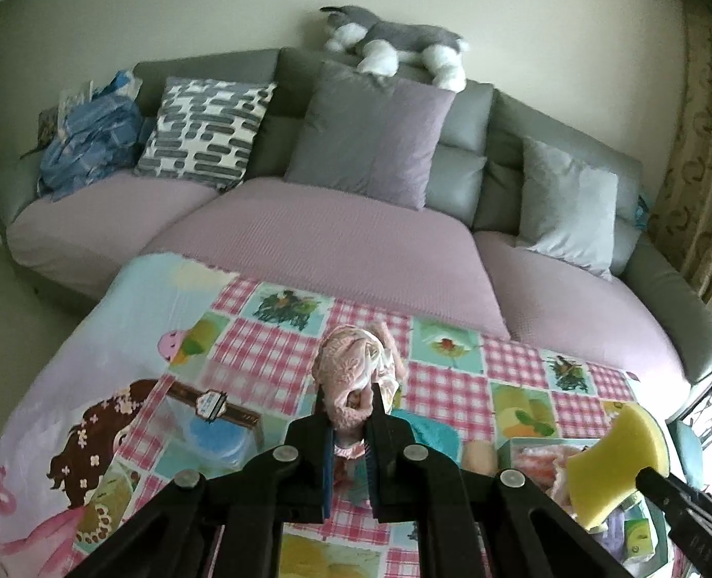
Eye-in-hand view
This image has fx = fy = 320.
[INFO] pixel (x=172, y=142) depth value: 788 mm.
[INFO] pixel (x=226, y=294) depth value: 455 mm.
[INFO] pixel (x=531, y=276) depth value: 722 mm.
[INFO] pixel (x=111, y=137) depth value: 798 mm.
[INFO] pixel (x=302, y=456) depth value: 72 mm.
